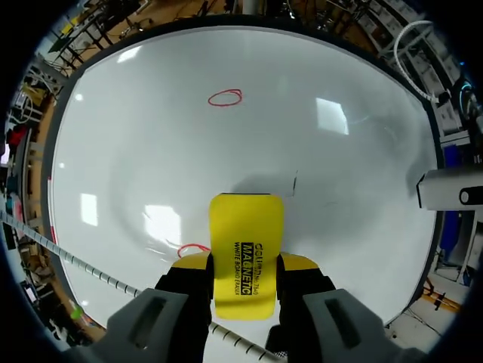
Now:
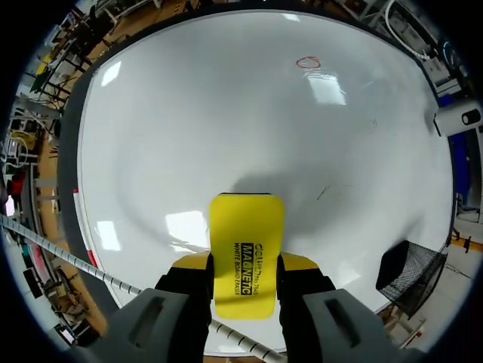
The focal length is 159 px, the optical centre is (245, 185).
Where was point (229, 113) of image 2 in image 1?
[127, 156]
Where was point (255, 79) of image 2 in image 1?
[155, 122]
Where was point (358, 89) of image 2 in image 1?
[287, 135]
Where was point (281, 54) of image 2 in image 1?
[195, 88]
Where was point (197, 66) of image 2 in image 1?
[125, 100]
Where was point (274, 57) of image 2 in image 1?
[186, 92]
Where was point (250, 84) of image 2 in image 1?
[149, 127]
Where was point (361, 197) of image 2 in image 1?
hidden
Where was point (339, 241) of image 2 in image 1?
hidden
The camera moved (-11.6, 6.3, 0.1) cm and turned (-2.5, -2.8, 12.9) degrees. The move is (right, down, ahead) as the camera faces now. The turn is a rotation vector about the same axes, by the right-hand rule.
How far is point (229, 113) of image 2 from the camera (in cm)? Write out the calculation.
In image 1: (127, 156)
Lens distortion: too large to triangulate
Depth ~ 14.7 cm
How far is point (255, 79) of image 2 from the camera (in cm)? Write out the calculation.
In image 1: (155, 122)
Lens distortion: too large to triangulate
Depth ~ 14.6 cm
